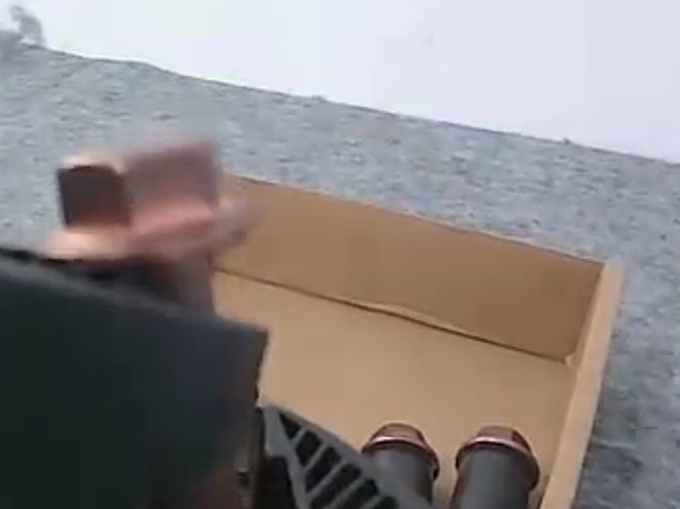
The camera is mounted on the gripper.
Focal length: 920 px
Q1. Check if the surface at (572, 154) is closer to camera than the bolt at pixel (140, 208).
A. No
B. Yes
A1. A

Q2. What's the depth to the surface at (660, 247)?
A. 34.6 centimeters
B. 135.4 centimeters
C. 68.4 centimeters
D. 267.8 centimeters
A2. A

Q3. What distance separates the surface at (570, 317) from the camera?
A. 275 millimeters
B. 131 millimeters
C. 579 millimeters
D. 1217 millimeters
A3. A

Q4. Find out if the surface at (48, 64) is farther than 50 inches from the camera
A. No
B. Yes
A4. A

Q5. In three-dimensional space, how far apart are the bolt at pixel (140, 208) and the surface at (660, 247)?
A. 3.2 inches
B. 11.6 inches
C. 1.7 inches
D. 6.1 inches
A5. B

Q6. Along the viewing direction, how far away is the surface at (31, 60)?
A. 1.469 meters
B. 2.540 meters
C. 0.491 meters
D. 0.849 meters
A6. C

